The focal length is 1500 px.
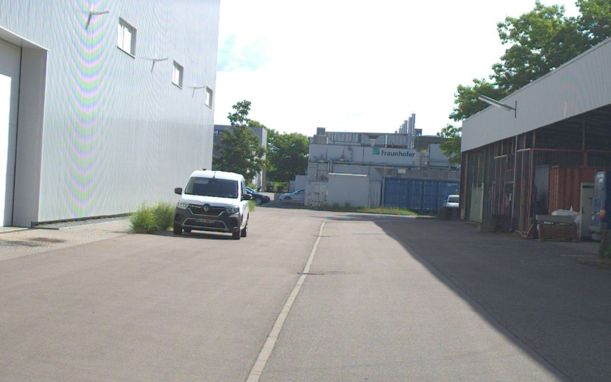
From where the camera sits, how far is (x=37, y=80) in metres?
37.1

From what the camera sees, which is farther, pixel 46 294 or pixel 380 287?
pixel 380 287

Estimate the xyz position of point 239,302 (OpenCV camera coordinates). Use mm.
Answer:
(-848, 1421, 19292)

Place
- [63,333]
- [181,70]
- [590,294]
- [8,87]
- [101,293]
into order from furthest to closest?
[181,70], [8,87], [590,294], [101,293], [63,333]

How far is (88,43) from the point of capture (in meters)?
40.9

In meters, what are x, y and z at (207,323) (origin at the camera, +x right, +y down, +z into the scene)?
(-1.06, 1.42, 16.18)

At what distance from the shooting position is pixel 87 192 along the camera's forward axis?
42.2m

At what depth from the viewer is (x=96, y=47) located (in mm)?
42136

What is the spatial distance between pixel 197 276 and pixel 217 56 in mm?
54093

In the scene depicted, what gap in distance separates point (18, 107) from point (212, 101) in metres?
42.1

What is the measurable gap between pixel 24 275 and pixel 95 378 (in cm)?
986

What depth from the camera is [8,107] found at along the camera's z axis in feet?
114

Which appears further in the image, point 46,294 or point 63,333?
point 46,294

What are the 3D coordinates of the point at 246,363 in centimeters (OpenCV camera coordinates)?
(-52, 150, 1317)

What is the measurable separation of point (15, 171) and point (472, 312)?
749 inches

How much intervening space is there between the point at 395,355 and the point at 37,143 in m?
24.4

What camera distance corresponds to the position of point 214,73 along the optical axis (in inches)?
3053

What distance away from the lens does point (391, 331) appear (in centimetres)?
1637

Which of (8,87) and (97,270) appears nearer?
(97,270)

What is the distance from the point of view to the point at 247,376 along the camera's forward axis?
1228 cm

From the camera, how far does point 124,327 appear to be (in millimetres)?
15094

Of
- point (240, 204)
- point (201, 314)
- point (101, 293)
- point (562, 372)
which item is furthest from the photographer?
point (240, 204)

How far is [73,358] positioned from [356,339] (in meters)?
3.89
